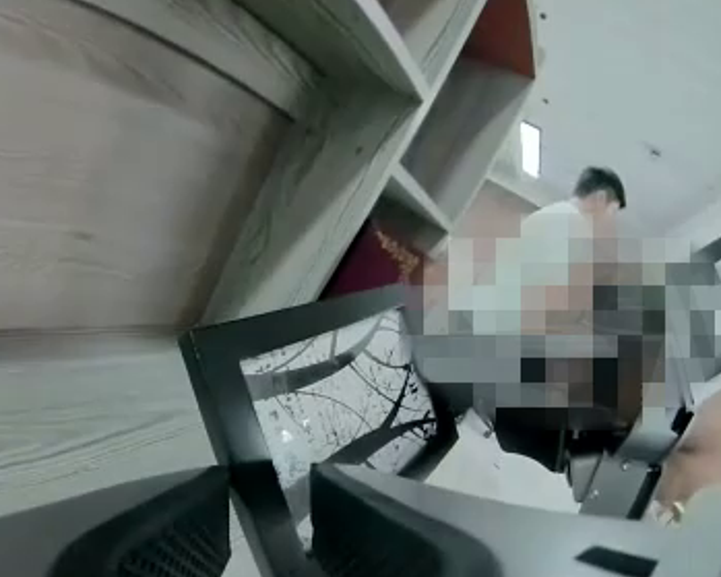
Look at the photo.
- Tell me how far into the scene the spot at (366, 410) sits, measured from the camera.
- 0.136 m
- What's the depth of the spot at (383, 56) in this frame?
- 0.206 m
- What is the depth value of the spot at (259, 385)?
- 0.103 m
